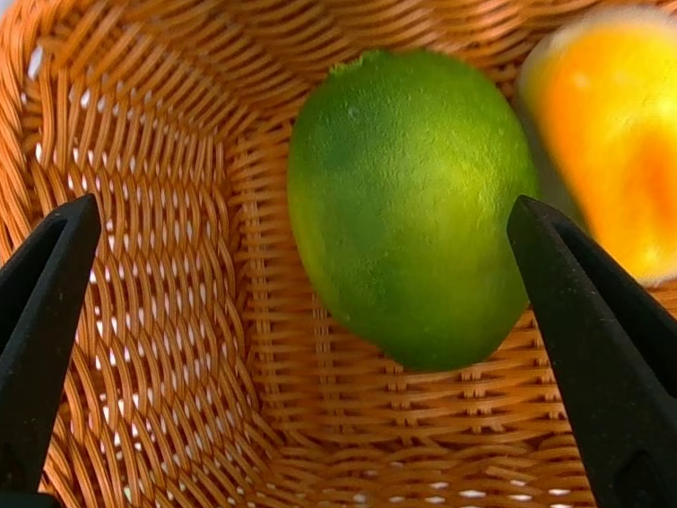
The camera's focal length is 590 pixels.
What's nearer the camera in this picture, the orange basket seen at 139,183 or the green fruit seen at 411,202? the green fruit
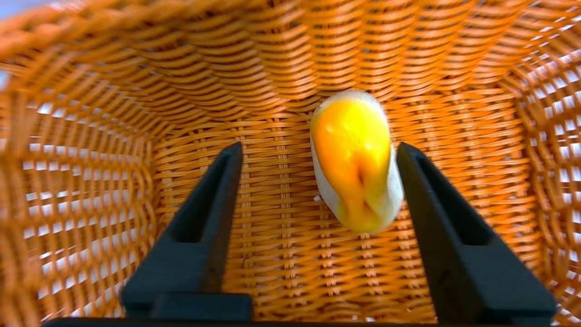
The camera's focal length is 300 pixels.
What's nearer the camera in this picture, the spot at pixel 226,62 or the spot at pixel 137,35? the spot at pixel 137,35
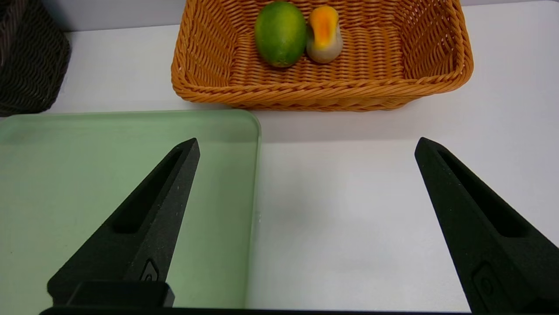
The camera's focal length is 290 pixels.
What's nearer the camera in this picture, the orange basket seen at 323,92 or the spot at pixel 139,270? the spot at pixel 139,270
